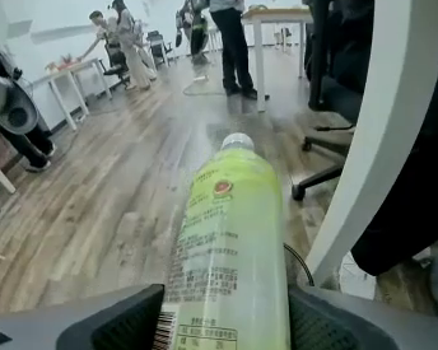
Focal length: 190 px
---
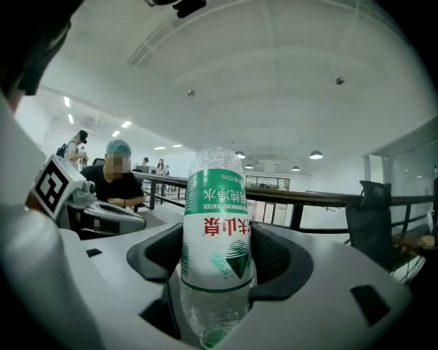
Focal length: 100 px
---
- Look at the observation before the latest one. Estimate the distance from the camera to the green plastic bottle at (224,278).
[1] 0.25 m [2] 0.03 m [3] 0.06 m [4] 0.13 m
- 3
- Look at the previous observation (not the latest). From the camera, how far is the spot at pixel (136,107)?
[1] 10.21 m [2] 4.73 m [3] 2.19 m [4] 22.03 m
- 3
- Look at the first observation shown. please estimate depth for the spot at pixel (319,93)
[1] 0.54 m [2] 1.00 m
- 1
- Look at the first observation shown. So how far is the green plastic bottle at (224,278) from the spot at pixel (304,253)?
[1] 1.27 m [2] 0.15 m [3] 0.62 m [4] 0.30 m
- 3
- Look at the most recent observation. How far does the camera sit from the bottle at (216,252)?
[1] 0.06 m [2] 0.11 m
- 1
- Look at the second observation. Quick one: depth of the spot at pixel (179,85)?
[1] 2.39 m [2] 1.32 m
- 1
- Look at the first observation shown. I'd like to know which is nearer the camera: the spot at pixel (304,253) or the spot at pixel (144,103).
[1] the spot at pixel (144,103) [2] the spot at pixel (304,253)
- 2
